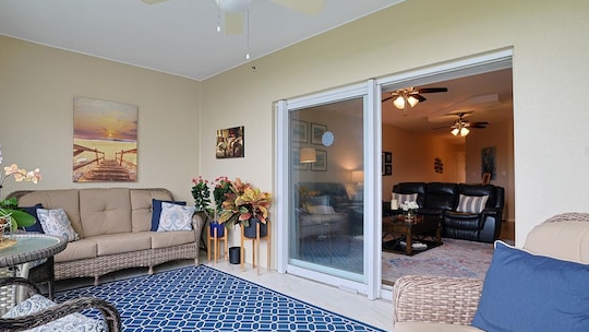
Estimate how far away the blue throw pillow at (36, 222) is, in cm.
354.5
